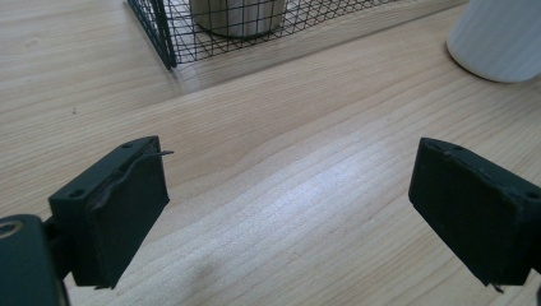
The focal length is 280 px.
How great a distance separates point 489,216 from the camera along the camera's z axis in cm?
6.7

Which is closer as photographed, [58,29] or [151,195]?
[151,195]

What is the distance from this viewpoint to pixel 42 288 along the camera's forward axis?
0.151 feet

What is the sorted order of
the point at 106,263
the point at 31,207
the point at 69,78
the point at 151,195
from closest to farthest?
1. the point at 106,263
2. the point at 151,195
3. the point at 31,207
4. the point at 69,78

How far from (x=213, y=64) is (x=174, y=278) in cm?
16.1

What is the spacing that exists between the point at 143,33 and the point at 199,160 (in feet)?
0.468

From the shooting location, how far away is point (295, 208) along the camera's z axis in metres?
0.161

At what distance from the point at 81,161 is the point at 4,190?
3.9 cm

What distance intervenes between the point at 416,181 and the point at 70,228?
10.2 cm

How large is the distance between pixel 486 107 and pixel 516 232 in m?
0.210

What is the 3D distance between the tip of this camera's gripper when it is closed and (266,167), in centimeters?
6.5

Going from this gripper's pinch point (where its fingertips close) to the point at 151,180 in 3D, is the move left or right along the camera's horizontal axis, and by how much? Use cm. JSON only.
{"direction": "left", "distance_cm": 4.8}

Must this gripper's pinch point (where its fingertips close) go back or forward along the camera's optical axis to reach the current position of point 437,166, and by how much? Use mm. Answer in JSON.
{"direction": "back", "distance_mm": 26}

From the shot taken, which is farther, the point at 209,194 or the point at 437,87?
the point at 437,87

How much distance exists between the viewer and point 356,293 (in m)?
0.138

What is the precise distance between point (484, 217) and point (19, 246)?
0.104 m

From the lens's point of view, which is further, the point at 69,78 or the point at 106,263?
the point at 69,78

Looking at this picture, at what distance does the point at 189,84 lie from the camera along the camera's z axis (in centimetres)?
21.0

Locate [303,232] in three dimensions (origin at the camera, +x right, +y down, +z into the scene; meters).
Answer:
(0.018, 0.044, 0.154)

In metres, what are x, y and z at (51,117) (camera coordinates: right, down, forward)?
(-0.146, -0.023, 0.183)

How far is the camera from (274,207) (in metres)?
0.161

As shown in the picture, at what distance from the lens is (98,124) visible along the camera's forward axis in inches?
7.21

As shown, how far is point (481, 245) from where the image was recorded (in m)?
0.070

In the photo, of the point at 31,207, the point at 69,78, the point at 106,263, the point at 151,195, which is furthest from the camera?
the point at 69,78

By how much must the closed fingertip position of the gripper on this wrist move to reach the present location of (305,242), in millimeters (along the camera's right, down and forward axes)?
(9, 47, 39)

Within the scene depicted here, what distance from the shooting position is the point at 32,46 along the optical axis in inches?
8.65

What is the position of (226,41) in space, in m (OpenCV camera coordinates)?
(-0.039, -0.098, 0.242)
